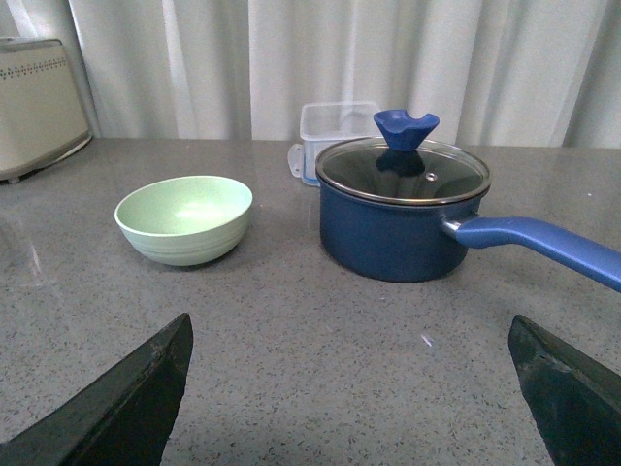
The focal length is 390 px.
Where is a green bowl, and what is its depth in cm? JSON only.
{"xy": [186, 220], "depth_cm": 43.8}
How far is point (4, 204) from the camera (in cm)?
51.3
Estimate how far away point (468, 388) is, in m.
0.261
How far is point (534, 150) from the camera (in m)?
0.691
